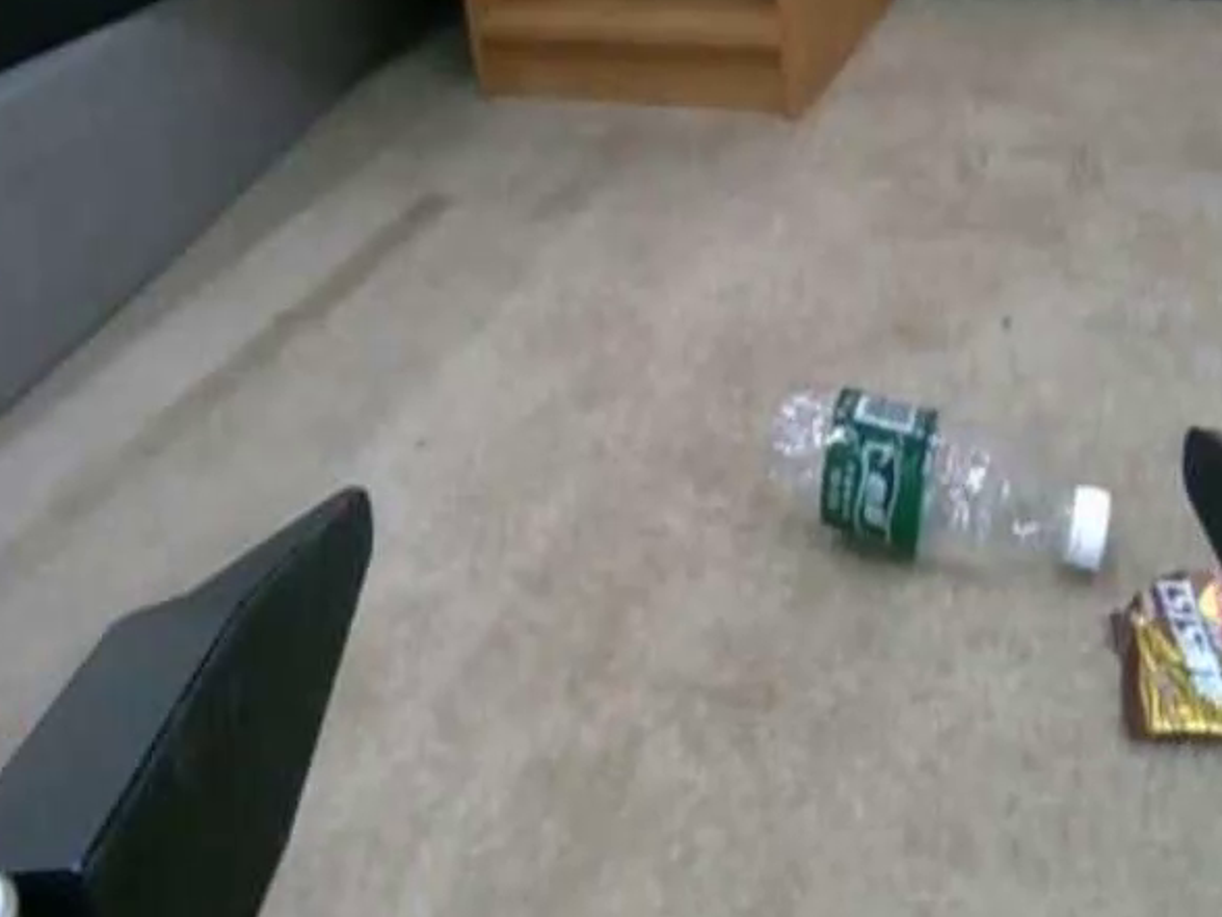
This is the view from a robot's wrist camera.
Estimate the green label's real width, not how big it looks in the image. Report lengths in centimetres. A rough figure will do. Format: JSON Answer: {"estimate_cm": 5}
